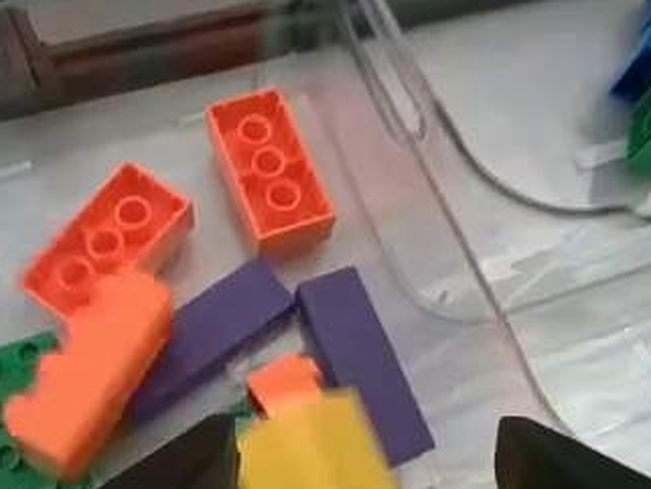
To shift a digital zoom from framing the long orange block near column 61, row 418 to framing the coral three-stud brick near column 268, row 169, which horizontal direction must the view pan in the image, right or left?
Right

Should a gripper that must stay clear of the long orange block near column 61, row 418 avoid moving right from the coral three-stud brick near column 268, row 169, as seen by the camera?
No

